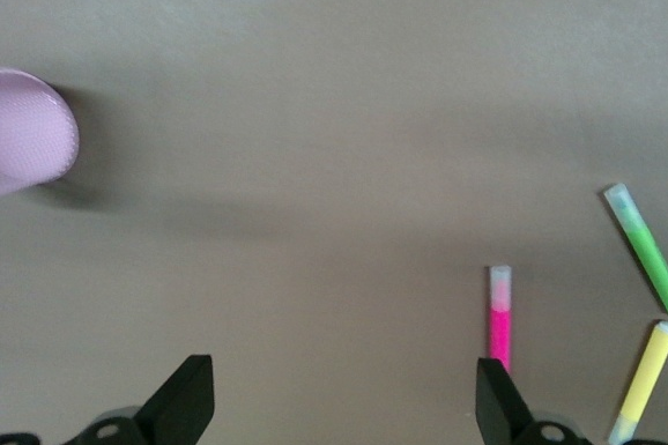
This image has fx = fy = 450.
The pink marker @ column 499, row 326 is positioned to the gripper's right.
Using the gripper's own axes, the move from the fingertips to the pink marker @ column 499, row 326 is 11.4 cm right, 4.7 cm down and 20.0 cm forward.
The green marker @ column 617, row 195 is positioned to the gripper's right.
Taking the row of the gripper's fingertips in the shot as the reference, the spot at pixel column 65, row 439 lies below it.
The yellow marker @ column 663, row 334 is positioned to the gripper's right.
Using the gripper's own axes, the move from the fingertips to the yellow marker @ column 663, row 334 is 25.2 cm right, 5.5 cm down and 20.1 cm forward.
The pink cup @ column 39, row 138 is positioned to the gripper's left.
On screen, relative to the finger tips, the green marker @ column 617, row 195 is higher.
